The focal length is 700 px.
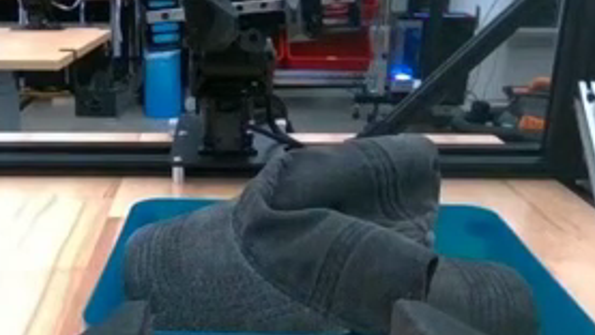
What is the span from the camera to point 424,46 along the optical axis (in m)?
3.687

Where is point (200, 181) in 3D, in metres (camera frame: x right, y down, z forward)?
(-0.108, 0.016, 0.762)

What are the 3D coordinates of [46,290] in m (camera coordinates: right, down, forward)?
(-0.191, 0.094, 0.506)

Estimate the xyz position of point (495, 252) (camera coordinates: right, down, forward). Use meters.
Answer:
(0.134, 0.059, 0.495)

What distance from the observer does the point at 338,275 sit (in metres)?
0.355

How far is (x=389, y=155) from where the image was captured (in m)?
0.442

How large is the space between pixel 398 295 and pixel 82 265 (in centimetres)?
30.9

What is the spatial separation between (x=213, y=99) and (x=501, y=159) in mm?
343

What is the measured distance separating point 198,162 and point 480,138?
0.370 metres

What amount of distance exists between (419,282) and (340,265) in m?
0.040

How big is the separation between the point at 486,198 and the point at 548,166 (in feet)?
0.373

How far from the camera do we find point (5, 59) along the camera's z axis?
1.933 meters

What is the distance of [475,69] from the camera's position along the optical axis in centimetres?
91.8

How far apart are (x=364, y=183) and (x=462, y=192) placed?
381 millimetres

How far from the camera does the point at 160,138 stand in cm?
85.7

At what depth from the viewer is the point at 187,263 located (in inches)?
15.47

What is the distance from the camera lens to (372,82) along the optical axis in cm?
368.5

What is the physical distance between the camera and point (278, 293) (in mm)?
366
